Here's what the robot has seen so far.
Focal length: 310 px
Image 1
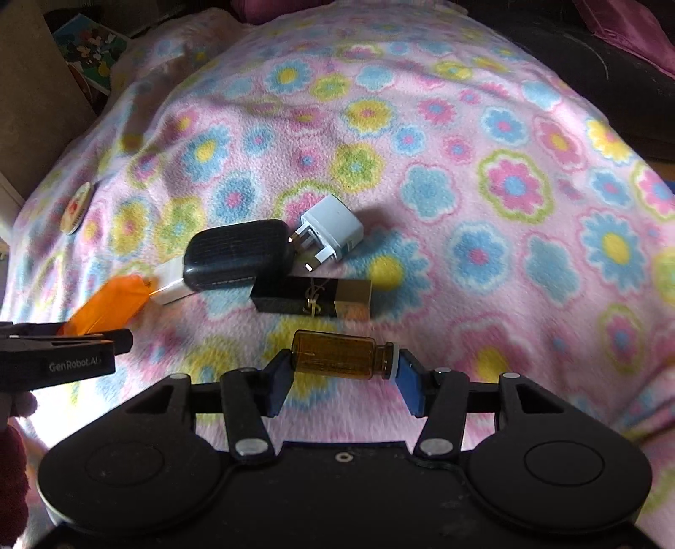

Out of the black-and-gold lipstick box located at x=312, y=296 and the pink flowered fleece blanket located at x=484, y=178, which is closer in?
black-and-gold lipstick box
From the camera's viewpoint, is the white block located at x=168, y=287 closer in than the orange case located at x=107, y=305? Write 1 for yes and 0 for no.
0
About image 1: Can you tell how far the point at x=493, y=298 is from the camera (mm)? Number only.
190
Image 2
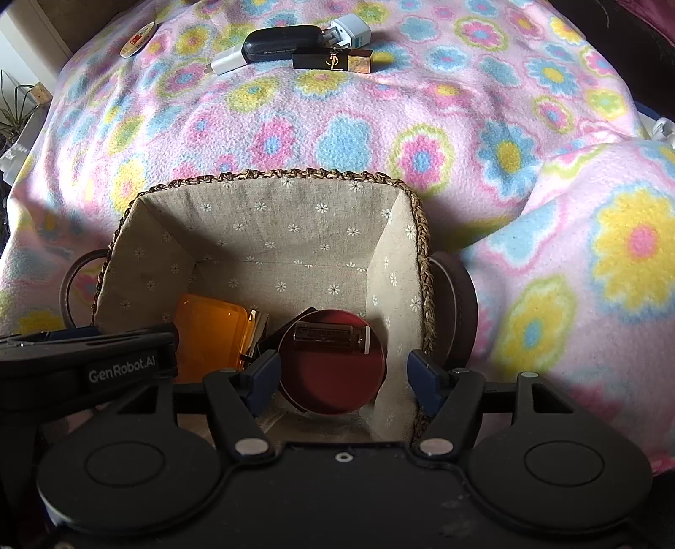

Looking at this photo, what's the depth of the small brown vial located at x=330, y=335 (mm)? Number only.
210
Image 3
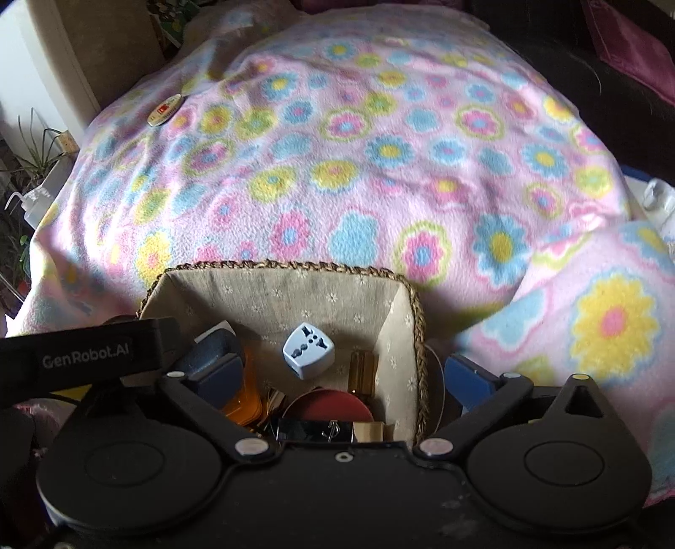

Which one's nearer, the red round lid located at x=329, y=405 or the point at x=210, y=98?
red round lid located at x=329, y=405
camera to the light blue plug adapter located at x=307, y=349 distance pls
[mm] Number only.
247
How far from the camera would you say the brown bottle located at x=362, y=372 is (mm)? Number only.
265
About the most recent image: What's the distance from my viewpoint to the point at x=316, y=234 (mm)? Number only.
273
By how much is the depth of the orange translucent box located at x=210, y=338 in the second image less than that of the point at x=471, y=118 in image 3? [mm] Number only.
125
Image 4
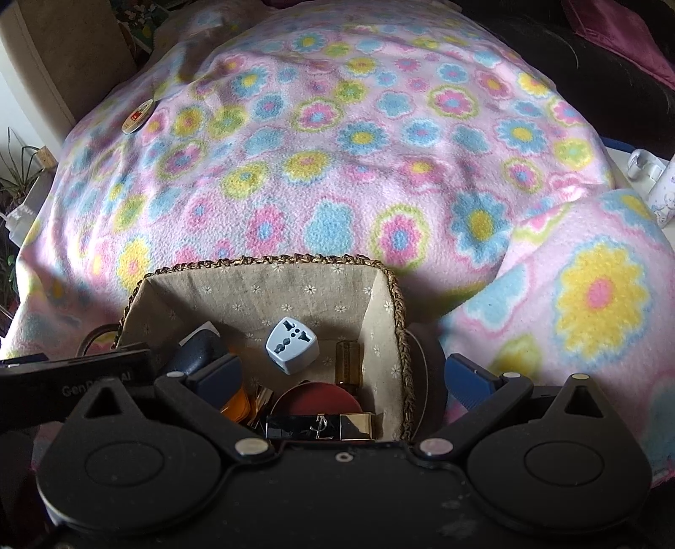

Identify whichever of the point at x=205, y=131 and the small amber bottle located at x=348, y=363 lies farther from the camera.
point at x=205, y=131
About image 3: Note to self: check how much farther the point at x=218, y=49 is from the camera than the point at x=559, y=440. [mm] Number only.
444
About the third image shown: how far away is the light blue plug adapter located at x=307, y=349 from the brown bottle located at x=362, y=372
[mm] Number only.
54
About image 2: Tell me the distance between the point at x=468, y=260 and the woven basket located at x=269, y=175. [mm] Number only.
143
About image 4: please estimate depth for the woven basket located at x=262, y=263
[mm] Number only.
232
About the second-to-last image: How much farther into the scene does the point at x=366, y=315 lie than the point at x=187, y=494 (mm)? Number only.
218
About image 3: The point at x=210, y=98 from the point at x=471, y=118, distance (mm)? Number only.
381
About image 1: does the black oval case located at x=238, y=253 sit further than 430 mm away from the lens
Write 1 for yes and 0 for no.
0
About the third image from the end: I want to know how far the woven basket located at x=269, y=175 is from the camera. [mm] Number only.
202
